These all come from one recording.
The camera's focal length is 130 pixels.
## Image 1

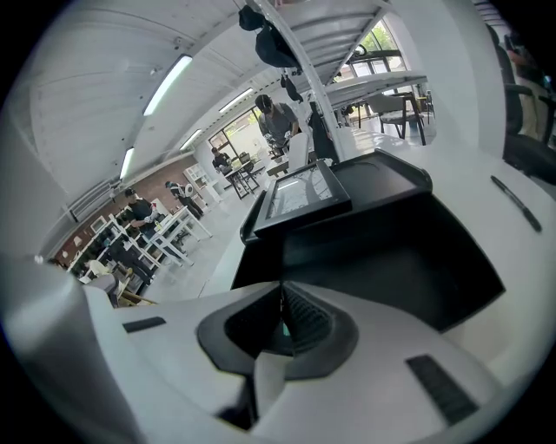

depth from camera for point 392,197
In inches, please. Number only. 4.3
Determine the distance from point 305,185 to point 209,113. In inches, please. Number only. 188.2
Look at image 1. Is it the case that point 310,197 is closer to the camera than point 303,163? yes
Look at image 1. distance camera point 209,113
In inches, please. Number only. 118.8
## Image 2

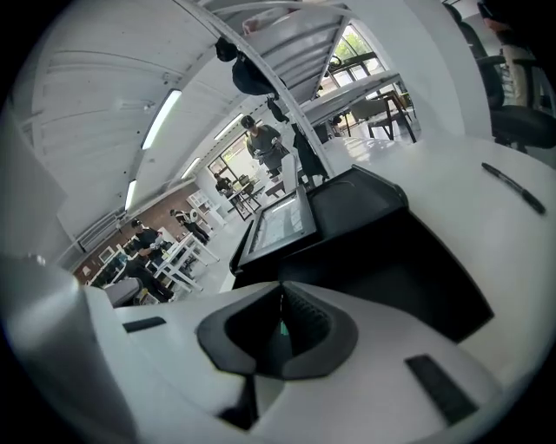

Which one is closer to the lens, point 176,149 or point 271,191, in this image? point 271,191
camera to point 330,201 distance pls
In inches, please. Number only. 7.4
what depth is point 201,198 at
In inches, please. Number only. 181.2
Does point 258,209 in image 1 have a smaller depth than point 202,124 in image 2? yes
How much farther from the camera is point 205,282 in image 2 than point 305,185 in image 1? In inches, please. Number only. 73.4
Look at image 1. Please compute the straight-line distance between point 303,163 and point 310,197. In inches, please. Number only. 16.8
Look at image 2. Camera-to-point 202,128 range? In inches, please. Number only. 115.9
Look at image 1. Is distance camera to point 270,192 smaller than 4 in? no
